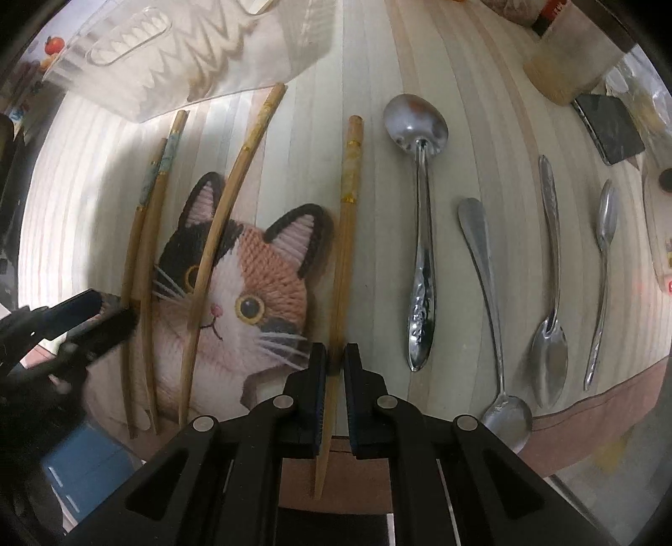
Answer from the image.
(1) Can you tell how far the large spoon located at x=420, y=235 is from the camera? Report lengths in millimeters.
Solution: Around 117 millimeters.
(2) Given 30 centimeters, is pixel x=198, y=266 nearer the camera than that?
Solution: Yes.
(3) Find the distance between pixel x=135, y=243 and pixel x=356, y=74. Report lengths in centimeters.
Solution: Around 17.4 centimeters.
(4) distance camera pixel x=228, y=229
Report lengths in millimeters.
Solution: Roughly 123 millimeters.
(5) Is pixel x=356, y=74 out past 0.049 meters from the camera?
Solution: Yes.
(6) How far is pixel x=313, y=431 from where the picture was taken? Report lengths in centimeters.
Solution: 6.7 centimeters, roughly.
